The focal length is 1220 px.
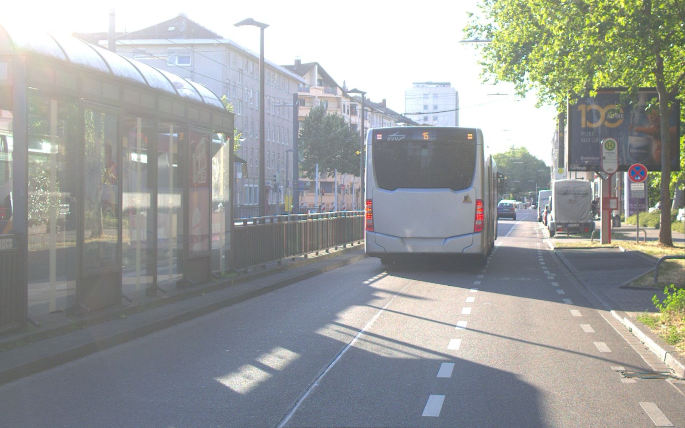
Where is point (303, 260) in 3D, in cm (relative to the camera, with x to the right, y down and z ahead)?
(-75, 103, 2494)

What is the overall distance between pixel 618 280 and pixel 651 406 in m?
14.6

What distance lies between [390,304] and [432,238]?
7109 millimetres

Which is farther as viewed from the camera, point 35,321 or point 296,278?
point 296,278

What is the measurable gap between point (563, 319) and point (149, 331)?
588 cm

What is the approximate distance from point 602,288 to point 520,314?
17.4 ft

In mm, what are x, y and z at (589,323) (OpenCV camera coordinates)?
(3188, 1448, 15611)

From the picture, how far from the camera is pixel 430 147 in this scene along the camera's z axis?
984 inches

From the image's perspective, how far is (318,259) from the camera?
25806mm

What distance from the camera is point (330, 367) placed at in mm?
11137

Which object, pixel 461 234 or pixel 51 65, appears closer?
pixel 51 65

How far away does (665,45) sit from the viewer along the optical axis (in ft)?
122

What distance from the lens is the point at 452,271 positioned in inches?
1043

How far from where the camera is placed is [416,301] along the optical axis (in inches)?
741

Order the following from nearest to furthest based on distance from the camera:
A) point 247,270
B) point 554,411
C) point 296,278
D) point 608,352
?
1. point 554,411
2. point 608,352
3. point 247,270
4. point 296,278

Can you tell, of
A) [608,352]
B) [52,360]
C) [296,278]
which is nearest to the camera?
[52,360]

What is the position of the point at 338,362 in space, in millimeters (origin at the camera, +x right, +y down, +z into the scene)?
(-19, 1436, 11518)

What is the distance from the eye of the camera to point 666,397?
9755 mm

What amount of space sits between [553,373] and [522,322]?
14.9 ft

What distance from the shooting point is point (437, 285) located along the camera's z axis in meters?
22.0

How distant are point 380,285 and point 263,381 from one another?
467 inches

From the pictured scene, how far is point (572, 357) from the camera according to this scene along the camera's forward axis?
12.1 meters

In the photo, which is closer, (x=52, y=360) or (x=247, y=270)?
(x=52, y=360)
